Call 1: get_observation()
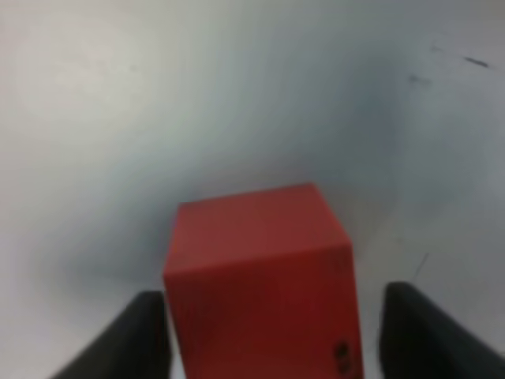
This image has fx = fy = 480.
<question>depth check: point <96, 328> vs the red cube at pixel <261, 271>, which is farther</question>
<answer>Point <96, 328></answer>
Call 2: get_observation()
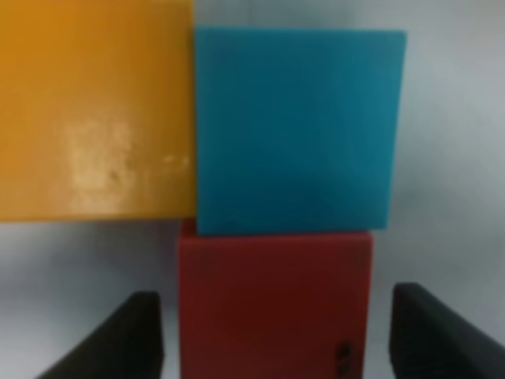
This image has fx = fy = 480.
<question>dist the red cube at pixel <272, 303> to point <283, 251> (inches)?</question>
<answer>0.5 inches</answer>
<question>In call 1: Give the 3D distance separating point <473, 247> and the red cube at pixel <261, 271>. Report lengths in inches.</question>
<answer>3.1 inches</answer>
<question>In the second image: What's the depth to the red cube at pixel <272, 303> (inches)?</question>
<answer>4.0 inches</answer>
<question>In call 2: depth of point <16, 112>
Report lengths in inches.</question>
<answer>3.5 inches</answer>
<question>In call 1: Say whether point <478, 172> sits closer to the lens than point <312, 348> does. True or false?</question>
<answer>False</answer>
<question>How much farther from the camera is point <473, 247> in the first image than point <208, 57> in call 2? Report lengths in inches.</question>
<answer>2.2 inches</answer>
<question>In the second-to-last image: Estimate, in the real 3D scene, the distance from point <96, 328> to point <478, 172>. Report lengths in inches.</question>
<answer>4.7 inches</answer>
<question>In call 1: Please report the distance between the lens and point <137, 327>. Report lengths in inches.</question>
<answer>3.8 inches</answer>
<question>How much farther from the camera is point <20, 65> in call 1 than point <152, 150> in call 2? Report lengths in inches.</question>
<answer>1.0 inches</answer>
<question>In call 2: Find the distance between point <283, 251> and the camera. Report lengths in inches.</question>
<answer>3.9 inches</answer>
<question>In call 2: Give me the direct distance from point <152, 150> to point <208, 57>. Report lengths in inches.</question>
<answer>0.8 inches</answer>
